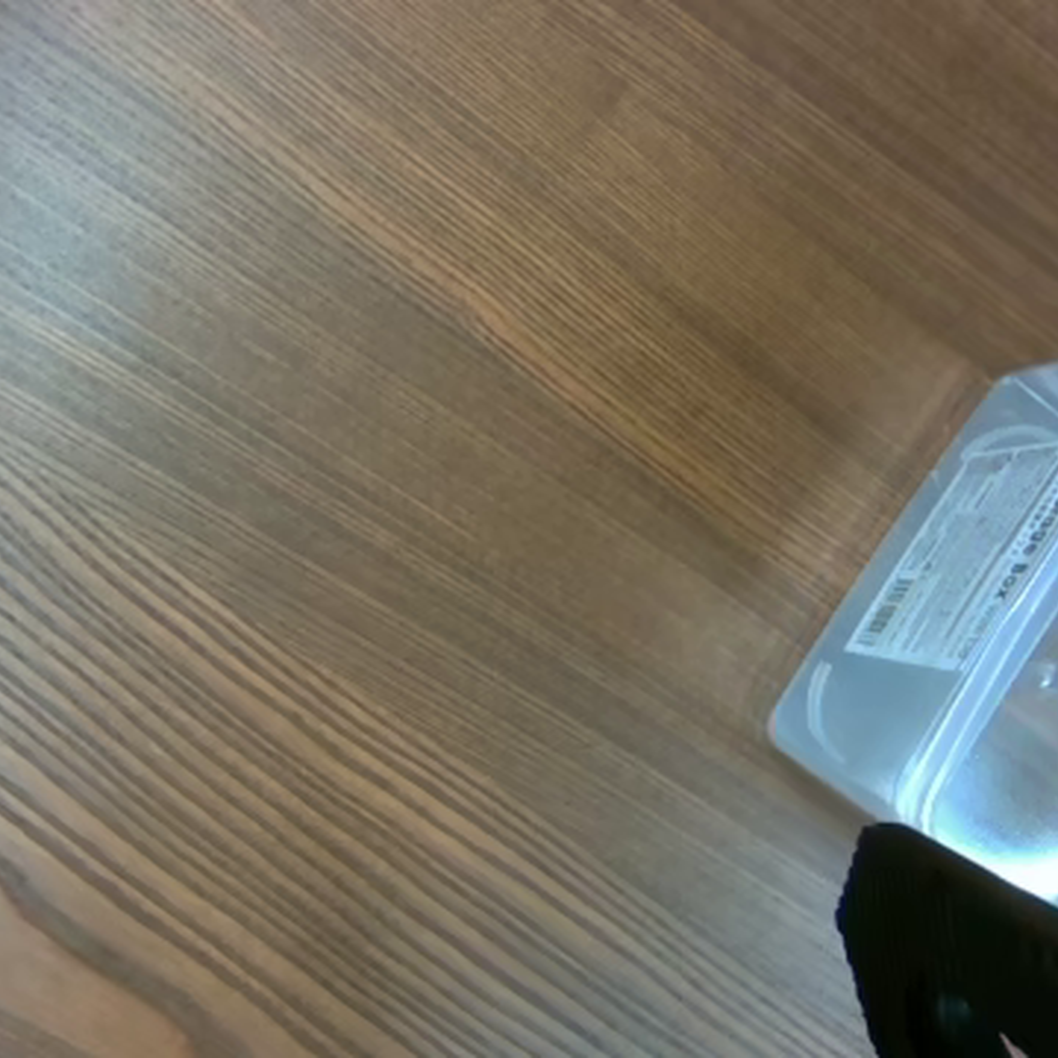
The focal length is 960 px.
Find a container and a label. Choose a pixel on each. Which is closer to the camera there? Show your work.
Container: pixel (950, 709), depth ~ 23.7 cm
Label: pixel (1009, 501), depth ~ 27.7 cm
Comparison: 23.7 < 27.7
Answer: container
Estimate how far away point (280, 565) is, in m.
0.31
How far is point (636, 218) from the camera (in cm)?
32.3
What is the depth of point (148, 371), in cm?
30.6
